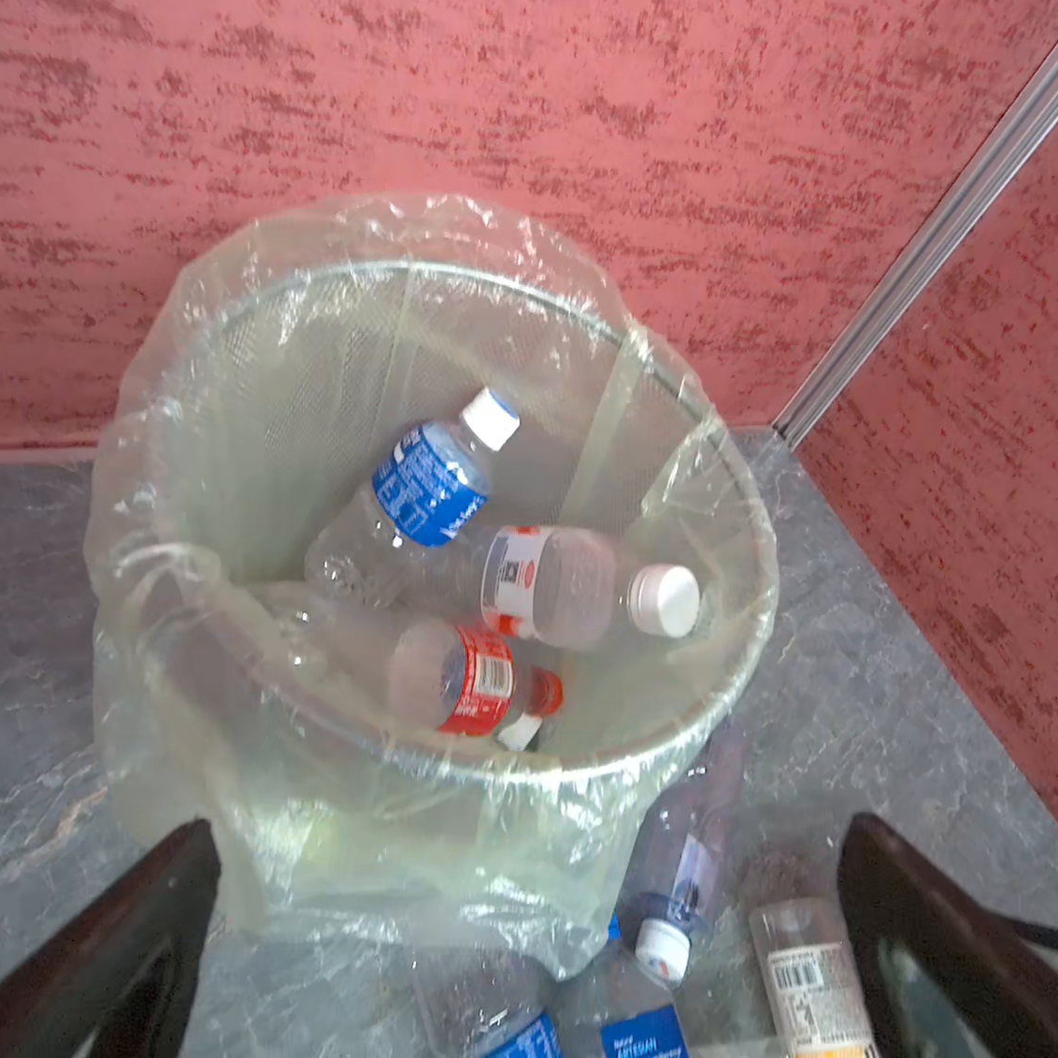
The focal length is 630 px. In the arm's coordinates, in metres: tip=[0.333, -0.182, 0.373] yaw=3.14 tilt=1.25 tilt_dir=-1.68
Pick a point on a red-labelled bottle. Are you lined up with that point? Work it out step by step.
Red-labelled bottle: pixel (471, 680)
Where the gripper would land if lowered vertically: below the picture
Offset right in the picture ~ 0.040 m
Offset up in the picture ~ 0.148 m
Picture right, in the arm's axes = (cos(yaw), sin(yaw)) = (cos(3.14), sin(3.14)) = (-1.000, 0.002)
Picture up, in the arm's axes = (-sin(yaw), cos(yaw)) = (-0.002, -1.000)
Move = offset right * picture right + offset up * picture up = 0.040 * (-1.000, 0.002) + 0.148 * (-0.002, -1.000) = (-0.040, -0.148) m
New position = tip + move = (0.333, -0.182) + (-0.040, -0.148) = (0.293, -0.330) m
Length of the move = sqrt((-0.040)**2 + (-0.148)**2) = 0.153 m
Lined up (within 0.02 m)? 0.153 >= 0.02, so no
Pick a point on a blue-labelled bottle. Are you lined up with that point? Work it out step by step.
Blue-labelled bottle: pixel (427, 486)
Where the gripper would land if lowered vertically: below the picture
Offset right in the picture ~ -0.002 m
Offset up in the picture ~ 0.240 m
Picture right, in the arm's axes = (cos(yaw), sin(yaw)) = (cos(3.14), sin(3.14)) = (-1.000, 0.002)
Picture up, in the arm's axes = (-sin(yaw), cos(yaw)) = (-0.002, -1.000)
Move = offset right * picture right + offset up * picture up = -0.002 * (-1.000, 0.002) + 0.240 * (-0.002, -1.000) = (0.002, -0.240) m
New position = tip + move = (0.333, -0.182) + (0.002, -0.240) = (0.335, -0.422) m
Length of the move = sqrt(0.002**2 + (-0.240)**2) = 0.240 m
Lined up (within 0.02 m)? 0.240 >= 0.02, so no
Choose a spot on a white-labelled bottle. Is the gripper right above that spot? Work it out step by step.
White-labelled bottle: pixel (569, 573)
Where the gripper would land if lowered vertically: below the picture
Offset right in the picture ~ 0.075 m
Offset up in the picture ~ 0.174 m
Picture right, in the arm's axes = (cos(yaw), sin(yaw)) = (cos(3.14), sin(3.14)) = (-1.000, 0.002)
Picture up, in the arm's axes = (-sin(yaw), cos(yaw)) = (-0.002, -1.000)
Move = offset right * picture right + offset up * picture up = 0.075 * (-1.000, 0.002) + 0.174 * (-0.002, -1.000) = (-0.075, -0.174) m
New position = tip + move = (0.333, -0.182) + (-0.075, -0.174) = (0.258, -0.356) m
Length of the move = sqrt((-0.075)**2 + (-0.174)**2) = 0.189 m
Lined up (within 0.02 m)? 0.189 >= 0.02, so no
